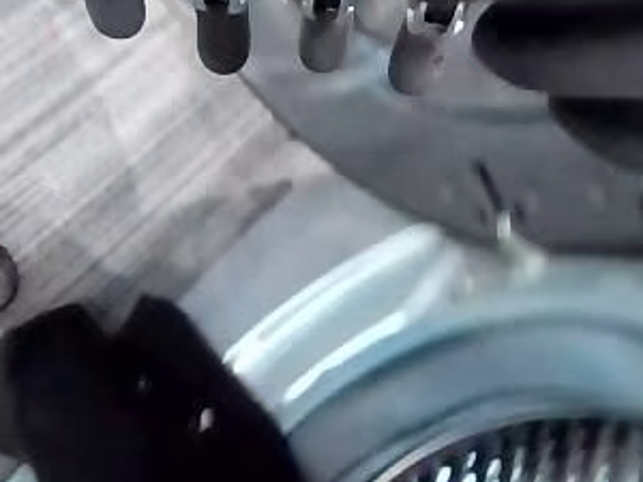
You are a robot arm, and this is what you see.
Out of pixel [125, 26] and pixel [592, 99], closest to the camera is pixel [592, 99].
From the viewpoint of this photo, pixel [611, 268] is 279 mm away.
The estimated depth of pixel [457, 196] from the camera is 320 mm.
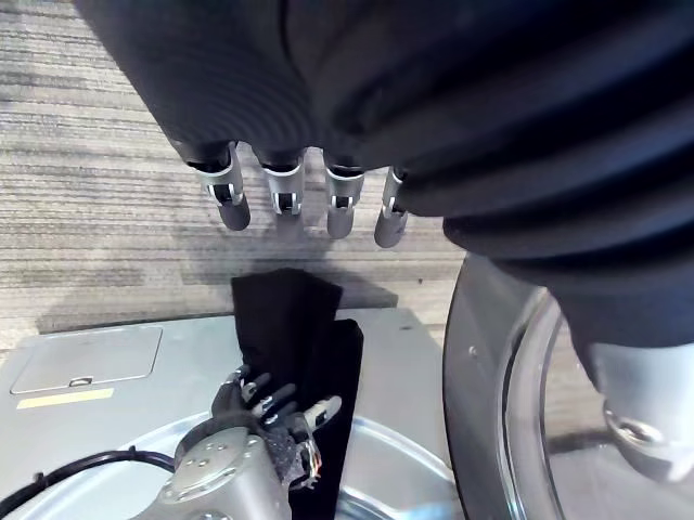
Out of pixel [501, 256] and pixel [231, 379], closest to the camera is pixel [501, 256].
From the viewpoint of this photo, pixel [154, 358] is 388 mm away.
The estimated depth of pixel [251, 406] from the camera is 305 mm.
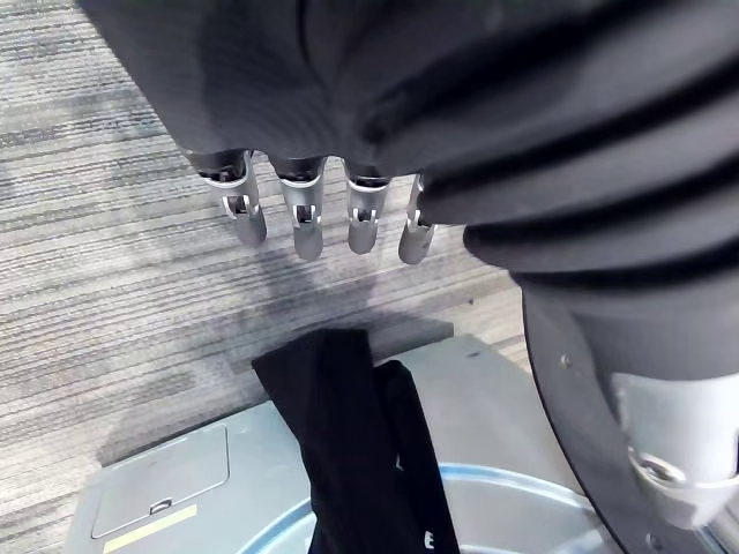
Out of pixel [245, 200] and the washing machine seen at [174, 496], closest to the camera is pixel [245, 200].
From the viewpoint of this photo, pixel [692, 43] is 37 mm away.
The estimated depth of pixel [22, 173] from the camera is 363 mm.
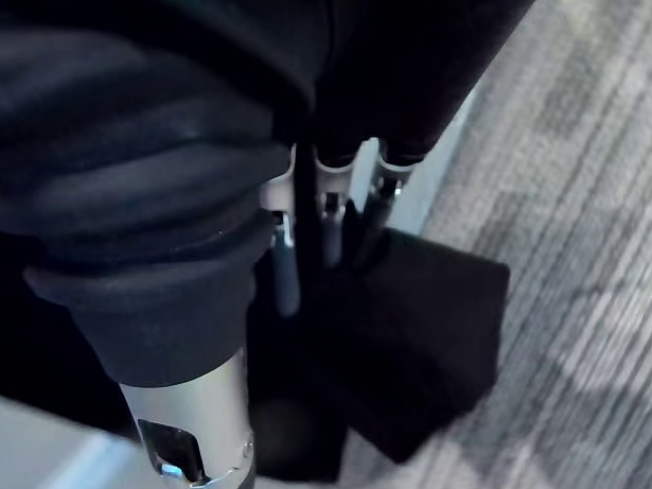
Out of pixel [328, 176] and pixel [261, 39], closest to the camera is pixel [261, 39].
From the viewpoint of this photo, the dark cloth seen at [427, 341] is 170 mm away.
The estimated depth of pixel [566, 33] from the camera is 267 mm.
